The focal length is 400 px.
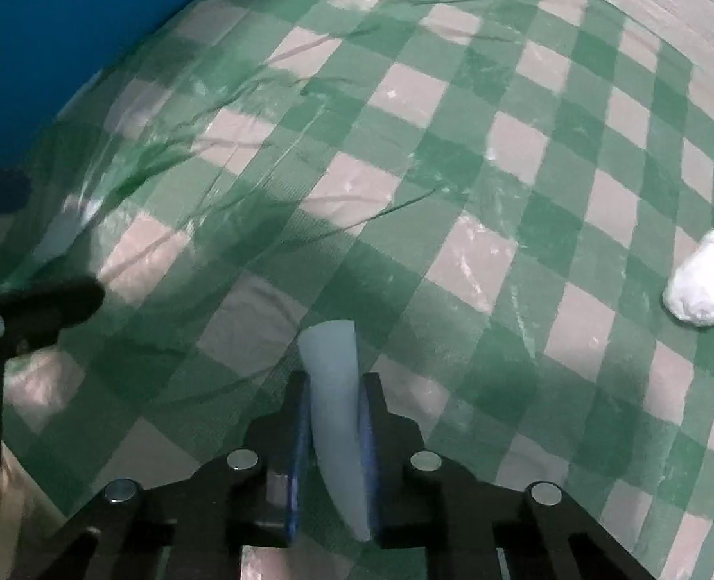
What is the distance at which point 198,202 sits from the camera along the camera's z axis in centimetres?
14.9

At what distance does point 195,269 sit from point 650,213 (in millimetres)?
217

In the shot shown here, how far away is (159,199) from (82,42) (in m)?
0.098

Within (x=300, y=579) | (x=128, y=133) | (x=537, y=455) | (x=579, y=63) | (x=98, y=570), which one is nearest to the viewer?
(x=98, y=570)

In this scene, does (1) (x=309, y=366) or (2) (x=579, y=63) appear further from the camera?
(2) (x=579, y=63)

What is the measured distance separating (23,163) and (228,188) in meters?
0.113

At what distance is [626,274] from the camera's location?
0.503ft

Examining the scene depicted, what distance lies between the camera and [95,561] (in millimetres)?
43

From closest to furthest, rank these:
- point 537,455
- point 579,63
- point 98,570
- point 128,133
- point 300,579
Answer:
point 98,570
point 300,579
point 537,455
point 128,133
point 579,63

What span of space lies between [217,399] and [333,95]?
0.139 metres

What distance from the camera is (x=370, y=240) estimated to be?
0.151 meters

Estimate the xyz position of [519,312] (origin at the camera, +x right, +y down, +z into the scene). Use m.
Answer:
(0.064, 0.009, 0.147)

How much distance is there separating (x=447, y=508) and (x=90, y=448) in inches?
4.79

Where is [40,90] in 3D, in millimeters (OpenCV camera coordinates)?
(-146, -94, 123)

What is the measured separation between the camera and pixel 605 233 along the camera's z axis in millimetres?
158

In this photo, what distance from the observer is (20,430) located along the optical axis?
106 millimetres

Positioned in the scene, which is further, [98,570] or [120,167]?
[120,167]

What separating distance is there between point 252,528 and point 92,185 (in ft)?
0.503

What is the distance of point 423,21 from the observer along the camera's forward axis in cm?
18.4

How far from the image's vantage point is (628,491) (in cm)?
12.2

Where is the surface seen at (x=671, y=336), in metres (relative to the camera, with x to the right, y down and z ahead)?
(0.151, 0.022, 0.145)

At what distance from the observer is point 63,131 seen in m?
0.142

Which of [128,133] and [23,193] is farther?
[128,133]
